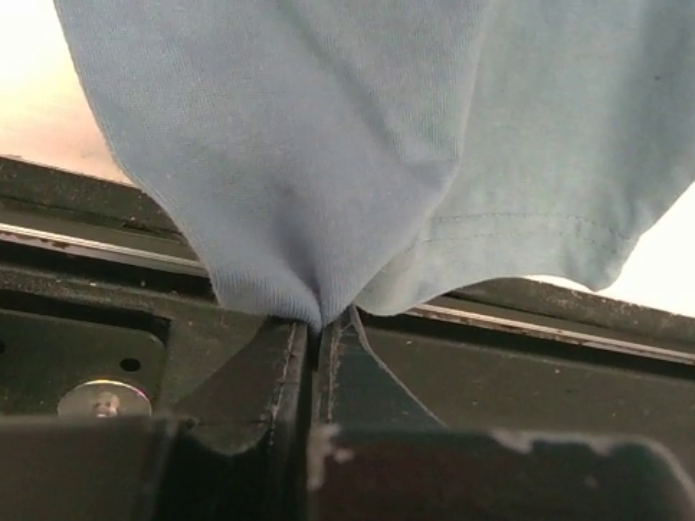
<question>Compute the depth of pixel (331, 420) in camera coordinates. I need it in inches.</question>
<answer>3.0 inches.</answer>
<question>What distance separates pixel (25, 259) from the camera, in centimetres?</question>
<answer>18.6 centimetres.</answer>
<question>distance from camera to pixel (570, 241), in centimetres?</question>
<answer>20.5 centimetres.</answer>
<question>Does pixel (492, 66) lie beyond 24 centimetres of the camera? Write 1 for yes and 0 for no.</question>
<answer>0</answer>
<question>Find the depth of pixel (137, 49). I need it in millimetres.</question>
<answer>144 millimetres.</answer>
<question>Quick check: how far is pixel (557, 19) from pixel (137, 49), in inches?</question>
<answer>4.3 inches.</answer>
